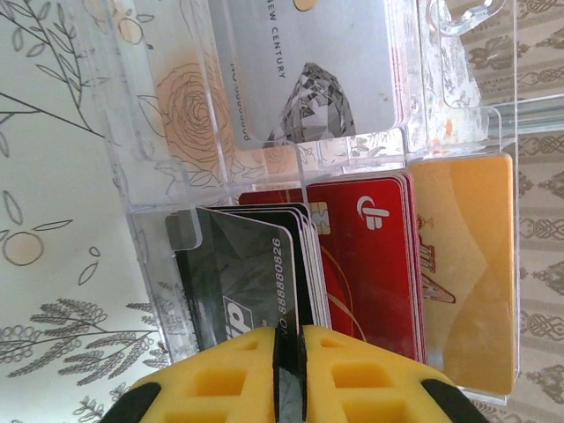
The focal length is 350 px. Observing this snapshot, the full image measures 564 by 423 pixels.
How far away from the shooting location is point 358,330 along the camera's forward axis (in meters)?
0.124

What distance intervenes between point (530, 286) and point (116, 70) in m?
0.587

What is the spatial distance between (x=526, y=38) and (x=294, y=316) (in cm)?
52.5

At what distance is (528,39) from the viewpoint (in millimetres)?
435

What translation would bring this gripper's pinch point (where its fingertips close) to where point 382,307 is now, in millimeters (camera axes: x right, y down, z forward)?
(32, -3, 24)

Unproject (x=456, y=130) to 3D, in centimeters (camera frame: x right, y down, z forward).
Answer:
(20.6, -9.6, 40.9)

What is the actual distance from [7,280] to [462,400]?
0.365 ft

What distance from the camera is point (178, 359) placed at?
0.435 feet

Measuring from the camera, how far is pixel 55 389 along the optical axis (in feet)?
0.332

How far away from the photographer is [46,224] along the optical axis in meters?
0.098

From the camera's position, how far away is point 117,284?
0.374 feet

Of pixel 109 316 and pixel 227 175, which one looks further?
pixel 227 175

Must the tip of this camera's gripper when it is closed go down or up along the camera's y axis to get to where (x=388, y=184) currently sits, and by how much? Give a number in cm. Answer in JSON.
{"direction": "up", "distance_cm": 4.4}

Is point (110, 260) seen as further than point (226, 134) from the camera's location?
No

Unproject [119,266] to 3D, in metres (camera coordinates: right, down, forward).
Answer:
(-0.055, 0.019, 0.114)

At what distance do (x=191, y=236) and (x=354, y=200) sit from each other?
5.7 cm

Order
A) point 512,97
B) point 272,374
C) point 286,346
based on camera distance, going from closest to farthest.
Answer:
point 272,374 < point 286,346 < point 512,97

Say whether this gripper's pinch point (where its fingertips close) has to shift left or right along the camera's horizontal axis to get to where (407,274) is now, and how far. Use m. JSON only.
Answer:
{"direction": "right", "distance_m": 0.038}

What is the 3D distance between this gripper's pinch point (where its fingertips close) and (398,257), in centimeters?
4.4

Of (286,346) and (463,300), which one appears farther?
(463,300)

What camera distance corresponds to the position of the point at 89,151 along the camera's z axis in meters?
0.106

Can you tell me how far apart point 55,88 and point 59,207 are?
0.114 ft

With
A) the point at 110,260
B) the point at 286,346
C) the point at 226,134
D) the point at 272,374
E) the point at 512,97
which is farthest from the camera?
the point at 512,97

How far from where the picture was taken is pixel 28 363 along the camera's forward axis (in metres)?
0.096

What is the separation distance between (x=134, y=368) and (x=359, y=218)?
0.307 feet

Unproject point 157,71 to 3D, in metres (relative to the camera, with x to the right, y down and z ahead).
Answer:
(-0.046, -0.050, 0.122)

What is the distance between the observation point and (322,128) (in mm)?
117
